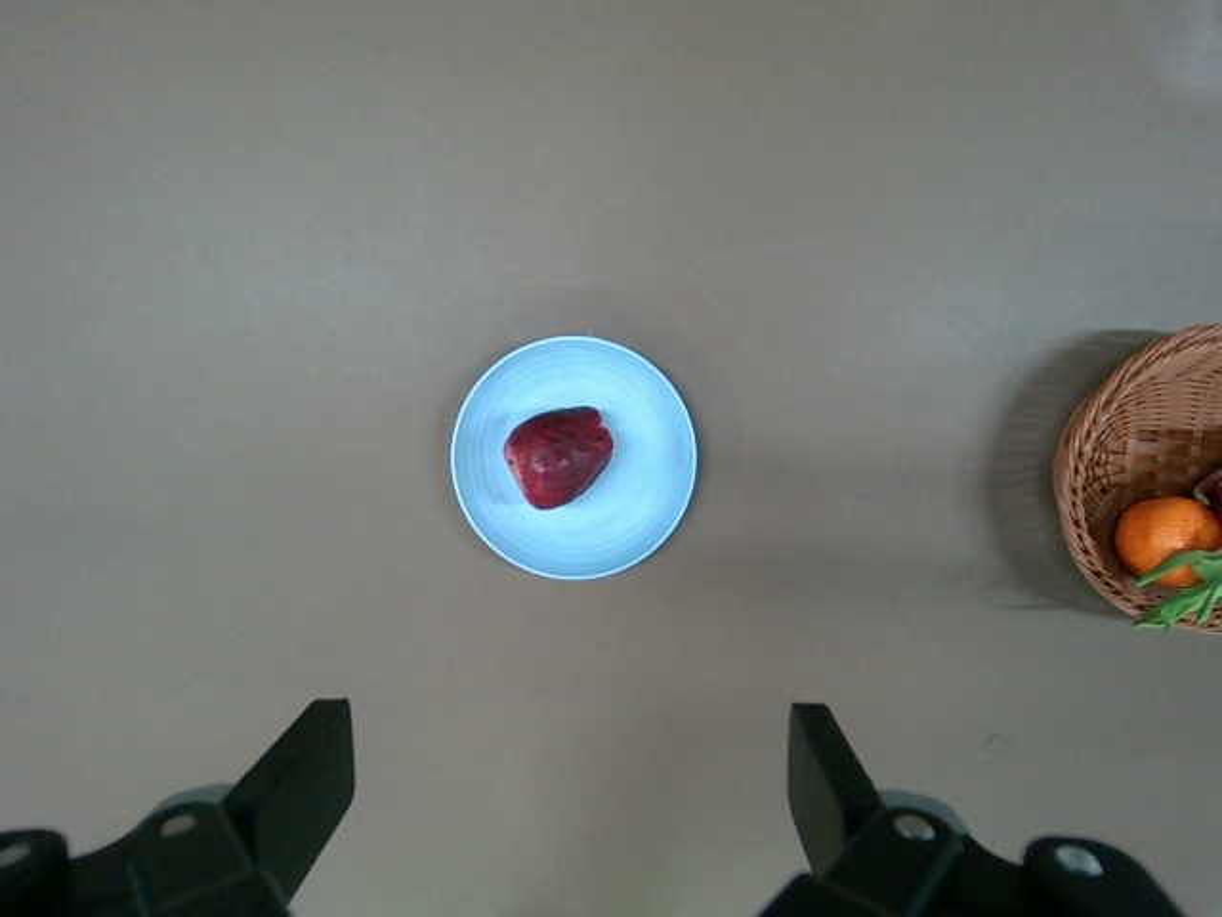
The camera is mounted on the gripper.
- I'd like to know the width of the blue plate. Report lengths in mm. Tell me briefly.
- The blue plate is roughly 199 mm across.
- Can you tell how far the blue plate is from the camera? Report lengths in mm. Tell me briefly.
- The blue plate lies at roughly 623 mm from the camera.
